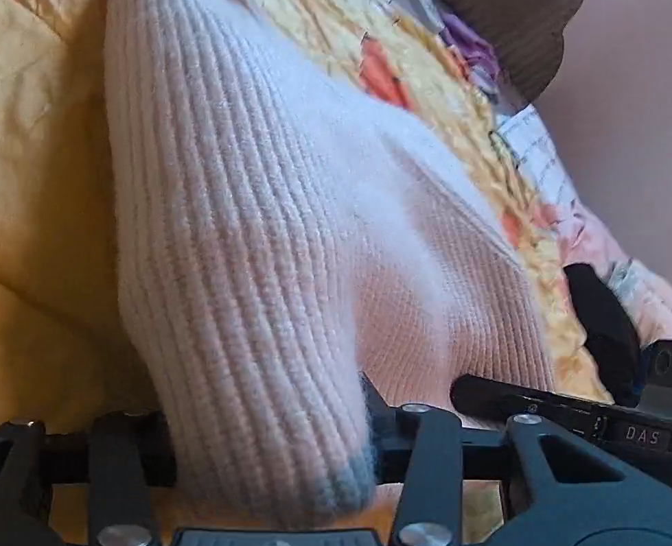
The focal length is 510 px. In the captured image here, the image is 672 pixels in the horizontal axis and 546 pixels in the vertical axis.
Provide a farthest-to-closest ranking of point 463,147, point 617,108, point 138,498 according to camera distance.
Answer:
point 617,108, point 463,147, point 138,498

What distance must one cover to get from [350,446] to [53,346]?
0.315 feet

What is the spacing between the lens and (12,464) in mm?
70

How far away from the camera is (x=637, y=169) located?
196.5 centimetres

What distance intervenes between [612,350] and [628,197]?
156.2cm

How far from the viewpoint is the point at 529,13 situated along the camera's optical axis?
1.750 metres

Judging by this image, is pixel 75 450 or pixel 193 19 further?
pixel 193 19

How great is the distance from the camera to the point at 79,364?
142 millimetres

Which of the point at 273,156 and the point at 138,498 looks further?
the point at 273,156

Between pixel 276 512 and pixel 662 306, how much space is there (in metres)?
1.042

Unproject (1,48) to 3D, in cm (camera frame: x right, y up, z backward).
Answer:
(-13.4, 9.3, -16.3)

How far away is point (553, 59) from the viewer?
6.683 feet

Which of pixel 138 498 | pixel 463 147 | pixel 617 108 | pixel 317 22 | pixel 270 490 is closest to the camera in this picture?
pixel 138 498

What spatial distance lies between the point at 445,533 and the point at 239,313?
2.51 inches

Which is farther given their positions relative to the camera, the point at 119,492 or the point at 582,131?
the point at 582,131

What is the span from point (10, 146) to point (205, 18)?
8.5cm

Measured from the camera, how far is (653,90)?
6.207 ft

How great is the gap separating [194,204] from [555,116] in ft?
8.134

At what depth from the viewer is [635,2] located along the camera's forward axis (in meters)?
1.742

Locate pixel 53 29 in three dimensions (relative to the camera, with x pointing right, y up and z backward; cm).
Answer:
(-12.7, 11.3, -19.1)

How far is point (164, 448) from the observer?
0.314 ft

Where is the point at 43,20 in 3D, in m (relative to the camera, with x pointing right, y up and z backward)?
(-0.131, 0.117, -0.188)

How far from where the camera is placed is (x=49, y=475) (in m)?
0.081
